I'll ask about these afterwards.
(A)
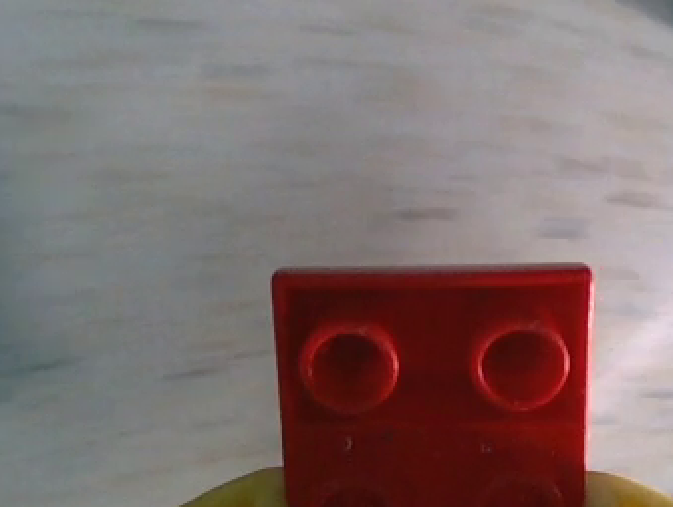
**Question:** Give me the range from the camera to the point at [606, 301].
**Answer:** 120 mm

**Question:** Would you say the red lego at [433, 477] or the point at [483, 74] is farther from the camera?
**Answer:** the point at [483, 74]

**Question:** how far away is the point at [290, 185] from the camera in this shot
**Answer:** 118 mm

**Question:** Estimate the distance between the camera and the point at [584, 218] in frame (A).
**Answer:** 118 mm

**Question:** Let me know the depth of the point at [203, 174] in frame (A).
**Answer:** 117 mm

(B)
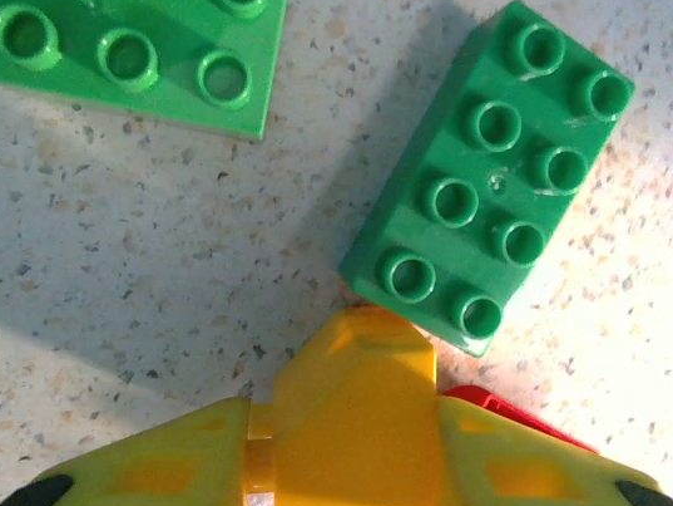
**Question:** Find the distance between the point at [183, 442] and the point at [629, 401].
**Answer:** 115 mm

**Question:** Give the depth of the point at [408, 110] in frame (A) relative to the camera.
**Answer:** 115 mm

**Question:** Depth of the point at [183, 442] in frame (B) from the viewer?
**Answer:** 72 mm

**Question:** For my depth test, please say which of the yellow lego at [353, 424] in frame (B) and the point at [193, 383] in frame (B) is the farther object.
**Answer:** the point at [193, 383] in frame (B)

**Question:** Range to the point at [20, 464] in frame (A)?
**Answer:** 127 mm

